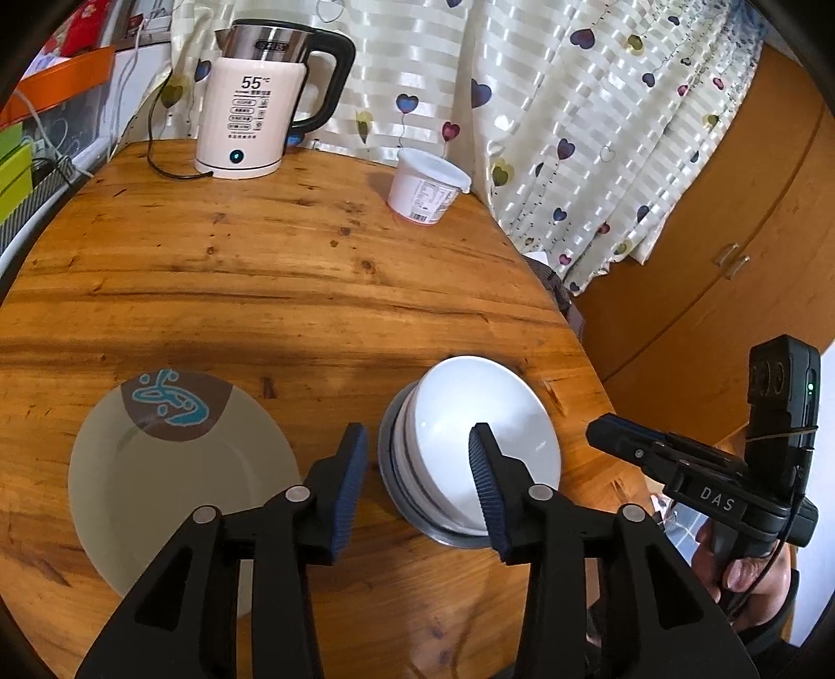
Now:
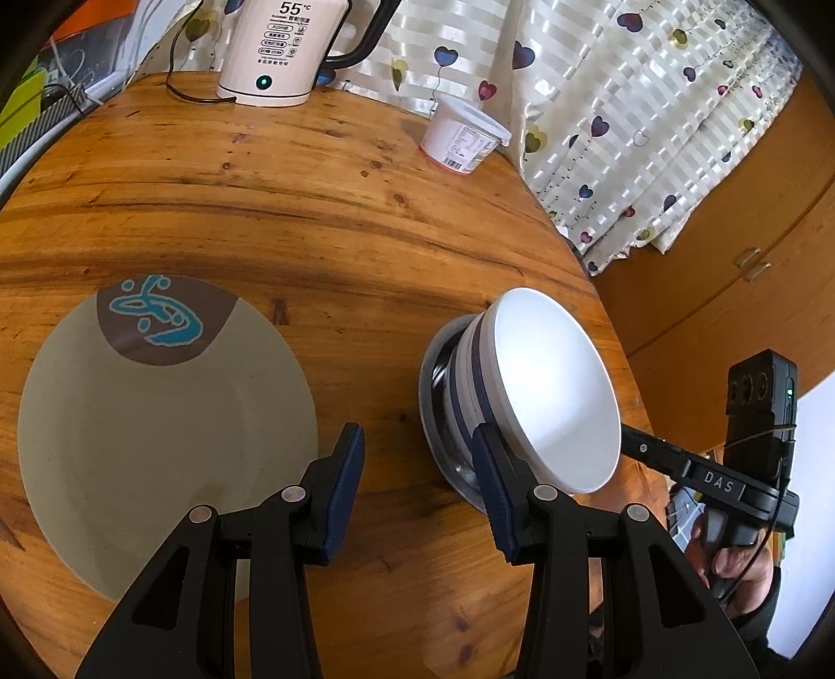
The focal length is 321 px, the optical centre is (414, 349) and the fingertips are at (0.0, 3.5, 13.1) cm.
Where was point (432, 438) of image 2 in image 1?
[391, 487]
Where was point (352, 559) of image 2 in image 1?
[338, 580]
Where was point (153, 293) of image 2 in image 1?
[165, 384]
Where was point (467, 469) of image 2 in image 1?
[423, 511]
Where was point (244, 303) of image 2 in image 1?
[238, 390]
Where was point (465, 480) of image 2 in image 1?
[424, 518]
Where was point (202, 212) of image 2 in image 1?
[193, 300]
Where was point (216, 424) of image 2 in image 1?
[227, 483]
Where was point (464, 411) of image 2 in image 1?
[413, 459]
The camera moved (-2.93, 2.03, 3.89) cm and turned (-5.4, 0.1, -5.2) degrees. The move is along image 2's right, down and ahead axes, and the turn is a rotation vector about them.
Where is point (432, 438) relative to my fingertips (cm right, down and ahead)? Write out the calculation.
In image 1: (391, 487)
Lens distortion: too large to triangulate
Depth by eye ≈ 14.0 cm
Right of the camera = (x − centre x) × depth / focal length = (432 − 414) × 14.0 / 321 = 0.8 cm
Down from the camera = (y − centre y) × depth / focal length = (438 − 349) × 14.0 / 321 = 3.9 cm
Offset = (right, down, depth) − fingertips = (0.8, 3.9, 14.0) − (0.0, 3.5, 13.1) = (0.8, 0.4, 0.9) cm
Between the fingers? maybe
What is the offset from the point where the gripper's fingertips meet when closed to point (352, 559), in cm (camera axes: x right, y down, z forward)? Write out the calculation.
In image 1: (338, 580)
Lens distortion: too large to triangulate
Depth by eye ≈ 13.2 cm
Right of the camera ≈ -3.1 cm
Down from the camera ≈ 10.3 cm
Offset = (right, down, depth) − fingertips = (-3.1, 10.3, 13.2) − (0.0, 3.5, 13.1) = (-3.1, 6.8, 0.1) cm
Between the fingers? no
